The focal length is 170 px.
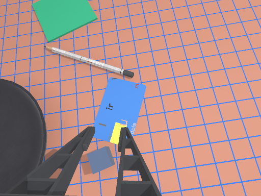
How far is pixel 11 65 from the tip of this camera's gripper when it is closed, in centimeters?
22.5

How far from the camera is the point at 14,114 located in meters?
0.231

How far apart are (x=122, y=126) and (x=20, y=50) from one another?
0.202 m

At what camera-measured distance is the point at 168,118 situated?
21.8 centimetres

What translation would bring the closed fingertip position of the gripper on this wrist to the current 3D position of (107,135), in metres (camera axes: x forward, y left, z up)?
(0.093, 0.013, -0.024)

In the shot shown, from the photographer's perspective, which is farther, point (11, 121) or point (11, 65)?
point (11, 65)

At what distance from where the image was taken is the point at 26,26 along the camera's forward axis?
278 mm

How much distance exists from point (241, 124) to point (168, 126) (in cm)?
8.9

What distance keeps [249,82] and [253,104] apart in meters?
0.030

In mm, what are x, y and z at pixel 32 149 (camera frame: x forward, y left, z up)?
(214, 125, -65)

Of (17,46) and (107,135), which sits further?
(17,46)

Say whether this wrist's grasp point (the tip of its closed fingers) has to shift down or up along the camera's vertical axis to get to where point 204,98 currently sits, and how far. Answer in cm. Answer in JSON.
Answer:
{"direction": "up", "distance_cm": 2.3}

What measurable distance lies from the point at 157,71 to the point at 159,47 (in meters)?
0.039

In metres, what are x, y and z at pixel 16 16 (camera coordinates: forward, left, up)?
(0.286, 0.194, 0.139)

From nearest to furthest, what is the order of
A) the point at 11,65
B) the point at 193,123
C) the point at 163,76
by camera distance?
the point at 193,123, the point at 163,76, the point at 11,65

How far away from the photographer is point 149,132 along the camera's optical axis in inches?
8.45

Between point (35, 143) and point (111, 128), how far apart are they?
9.7 cm

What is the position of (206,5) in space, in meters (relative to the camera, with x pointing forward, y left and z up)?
(0.263, -0.118, 0.144)

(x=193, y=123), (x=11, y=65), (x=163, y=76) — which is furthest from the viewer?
(x=11, y=65)

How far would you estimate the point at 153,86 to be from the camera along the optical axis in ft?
0.761

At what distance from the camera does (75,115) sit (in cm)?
22.9

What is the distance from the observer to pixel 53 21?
0.895 ft

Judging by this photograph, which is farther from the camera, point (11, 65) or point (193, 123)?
point (11, 65)

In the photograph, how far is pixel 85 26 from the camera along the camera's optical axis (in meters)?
0.269

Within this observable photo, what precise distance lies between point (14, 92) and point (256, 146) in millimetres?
308

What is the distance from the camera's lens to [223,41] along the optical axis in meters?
0.243

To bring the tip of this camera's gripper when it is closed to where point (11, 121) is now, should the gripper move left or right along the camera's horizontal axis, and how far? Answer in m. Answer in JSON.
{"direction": "left", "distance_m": 0.146}
